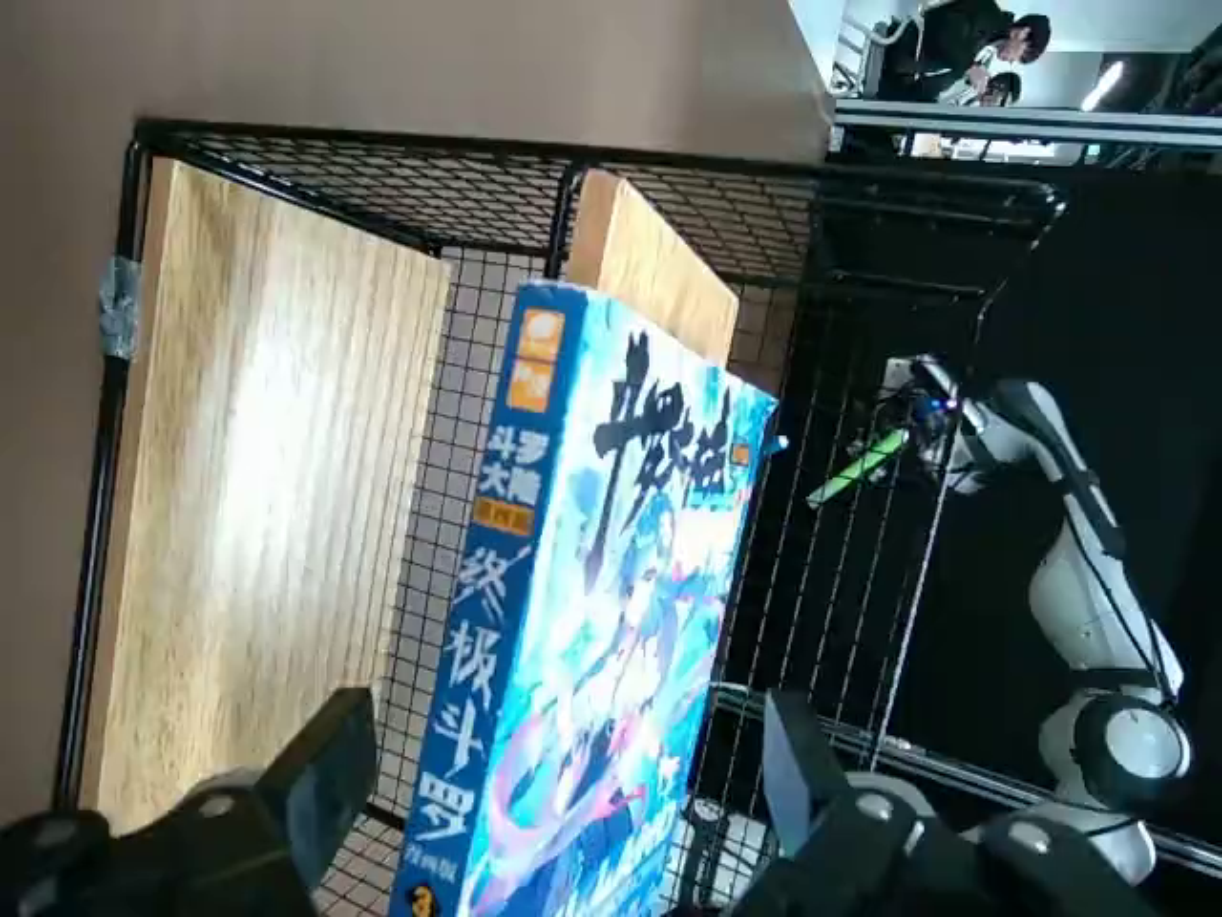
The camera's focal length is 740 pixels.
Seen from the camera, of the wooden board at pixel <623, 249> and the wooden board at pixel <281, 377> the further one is the wooden board at pixel <281, 377>.
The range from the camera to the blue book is 17 cm.
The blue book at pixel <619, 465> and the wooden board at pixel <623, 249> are 5 cm apart.
